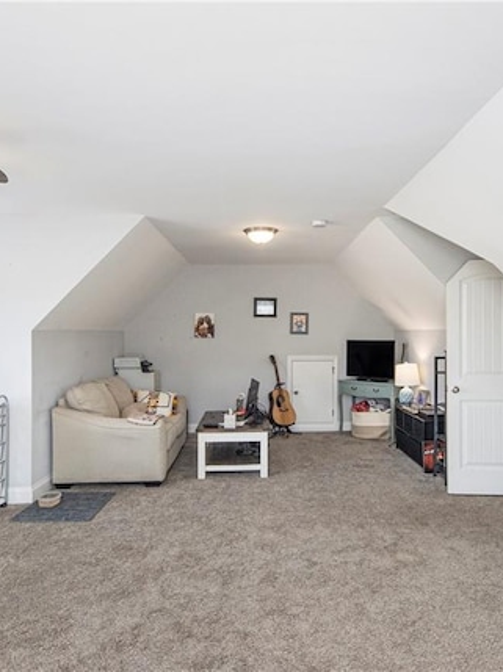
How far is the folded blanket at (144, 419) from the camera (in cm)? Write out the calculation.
Endpoints: (125, 417), (159, 420)
Actual size ~ 32.4 cm
Apparent size = sqrt((159 - 125)**2 + (420 - 417)**2) = 34 px
Focal length ~ 460 px
Depth = focal length * actual size / apparent size = 460 * 32.4 / 34 = 438.4 cm
